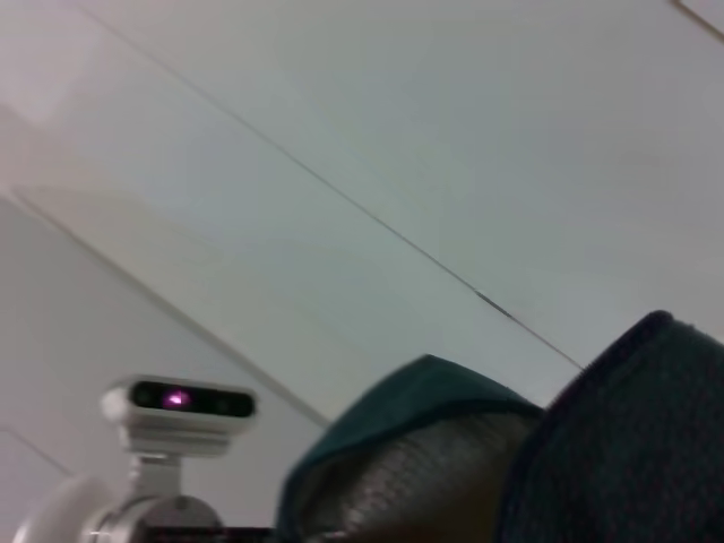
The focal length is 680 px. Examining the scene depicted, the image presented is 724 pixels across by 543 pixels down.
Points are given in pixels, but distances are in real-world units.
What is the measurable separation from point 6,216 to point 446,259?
39.87 inches

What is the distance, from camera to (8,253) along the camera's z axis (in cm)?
130.9

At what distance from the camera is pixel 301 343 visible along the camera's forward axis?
104.8 cm

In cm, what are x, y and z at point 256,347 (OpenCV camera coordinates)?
(-19.6, 12.8, 118.5)

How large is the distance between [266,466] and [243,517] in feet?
0.320

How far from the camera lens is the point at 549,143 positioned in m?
0.495

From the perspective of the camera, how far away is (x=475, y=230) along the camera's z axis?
61.1 centimetres

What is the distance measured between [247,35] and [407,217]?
21.4 cm

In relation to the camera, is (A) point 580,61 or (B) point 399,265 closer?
(A) point 580,61

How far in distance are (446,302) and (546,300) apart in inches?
4.88

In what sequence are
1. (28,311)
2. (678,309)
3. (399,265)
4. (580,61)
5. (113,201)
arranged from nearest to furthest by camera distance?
(580,61), (678,309), (399,265), (113,201), (28,311)

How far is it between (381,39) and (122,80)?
0.354m

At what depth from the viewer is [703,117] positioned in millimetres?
420

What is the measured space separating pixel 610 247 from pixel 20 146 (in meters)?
0.877

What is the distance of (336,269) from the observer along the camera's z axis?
80.3 cm

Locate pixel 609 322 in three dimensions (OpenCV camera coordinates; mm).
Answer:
(217, 45, 623)

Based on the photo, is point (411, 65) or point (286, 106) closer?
point (411, 65)

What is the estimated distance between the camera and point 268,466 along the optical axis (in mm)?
1298

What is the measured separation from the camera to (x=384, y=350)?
90.4cm

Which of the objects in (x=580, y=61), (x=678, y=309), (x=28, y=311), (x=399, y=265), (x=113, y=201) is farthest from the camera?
(x=28, y=311)

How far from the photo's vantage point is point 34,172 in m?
1.094

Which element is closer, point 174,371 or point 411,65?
point 411,65

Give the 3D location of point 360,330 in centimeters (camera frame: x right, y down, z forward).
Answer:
(-1.2, 7.5, 89.8)
